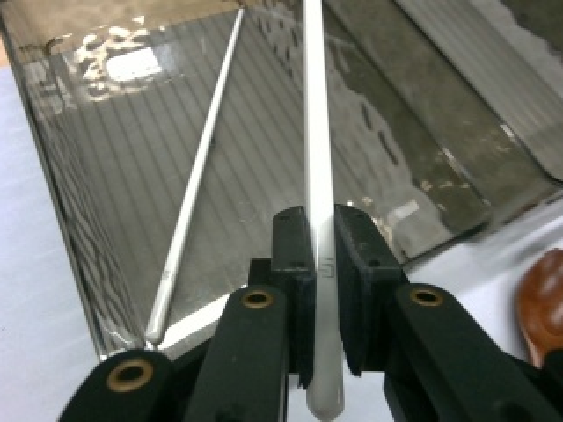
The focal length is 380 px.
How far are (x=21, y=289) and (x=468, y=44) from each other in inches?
13.91

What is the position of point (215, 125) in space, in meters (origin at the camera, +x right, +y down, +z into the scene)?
(-0.043, -0.056, 0.249)

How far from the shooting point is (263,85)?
0.27 m

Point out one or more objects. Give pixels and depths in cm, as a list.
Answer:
- bin (92, 132): 23.9 cm

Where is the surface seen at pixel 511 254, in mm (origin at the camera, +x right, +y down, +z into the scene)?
(141, 26, 231)

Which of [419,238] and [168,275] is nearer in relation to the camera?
[168,275]

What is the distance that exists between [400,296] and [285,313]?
0.02 metres

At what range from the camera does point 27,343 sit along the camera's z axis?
186 millimetres

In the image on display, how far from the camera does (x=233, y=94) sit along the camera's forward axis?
261 mm

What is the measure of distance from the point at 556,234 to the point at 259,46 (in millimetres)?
240

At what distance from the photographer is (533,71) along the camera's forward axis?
0.30 meters

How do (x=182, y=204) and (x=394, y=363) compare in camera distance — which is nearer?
(x=394, y=363)

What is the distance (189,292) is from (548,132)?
273 millimetres

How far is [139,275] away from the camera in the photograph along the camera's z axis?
202mm

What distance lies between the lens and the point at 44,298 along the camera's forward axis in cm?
19.6

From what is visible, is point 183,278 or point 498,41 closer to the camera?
point 183,278

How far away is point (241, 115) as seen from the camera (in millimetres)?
255

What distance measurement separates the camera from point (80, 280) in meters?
0.12
